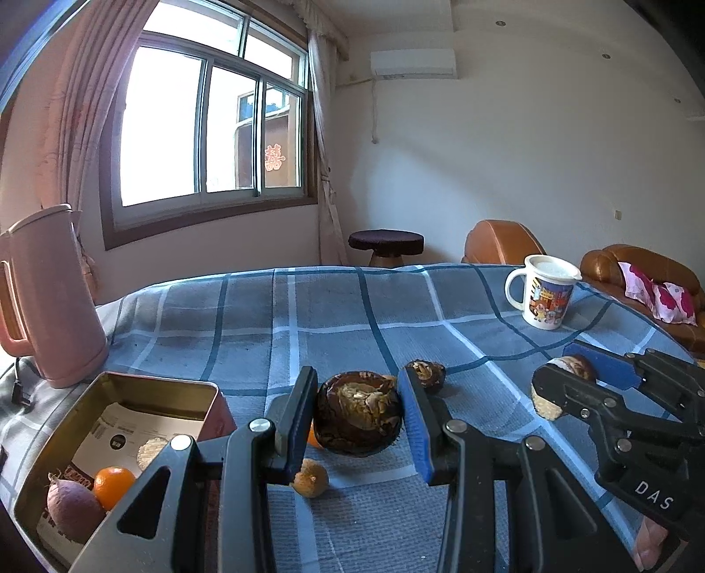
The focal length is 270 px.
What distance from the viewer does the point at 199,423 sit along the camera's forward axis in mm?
192

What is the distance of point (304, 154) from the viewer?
6.854ft

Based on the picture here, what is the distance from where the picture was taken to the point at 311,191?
2.259 metres

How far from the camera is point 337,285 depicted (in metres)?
0.392

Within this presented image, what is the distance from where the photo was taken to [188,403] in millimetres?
191

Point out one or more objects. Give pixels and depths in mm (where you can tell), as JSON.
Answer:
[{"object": "brown leather sofa", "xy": [638, 264]}, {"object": "dark stool", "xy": [387, 244], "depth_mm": 2041}, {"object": "blue checked tablecloth", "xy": [335, 317], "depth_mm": 360}, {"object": "pink kettle", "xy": [48, 295]}, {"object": "dark brown round fruit", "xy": [358, 416], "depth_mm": 98}, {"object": "open gold tin", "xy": [110, 383]}]

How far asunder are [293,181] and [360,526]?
7.990ft

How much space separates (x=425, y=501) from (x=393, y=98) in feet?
9.154

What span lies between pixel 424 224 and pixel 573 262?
1591mm

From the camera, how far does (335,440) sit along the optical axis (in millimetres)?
98

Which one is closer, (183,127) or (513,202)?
(183,127)

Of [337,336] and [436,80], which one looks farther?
[436,80]

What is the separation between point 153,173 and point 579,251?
333.9cm

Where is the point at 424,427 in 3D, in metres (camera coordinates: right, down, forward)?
(0.022, 0.039, 0.078)

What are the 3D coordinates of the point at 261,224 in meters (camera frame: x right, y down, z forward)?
(-0.626, -0.532, 1.680)

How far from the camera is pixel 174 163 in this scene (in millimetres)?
1028

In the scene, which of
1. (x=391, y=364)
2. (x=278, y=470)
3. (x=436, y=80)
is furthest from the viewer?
(x=436, y=80)

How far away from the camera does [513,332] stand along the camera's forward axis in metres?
0.345
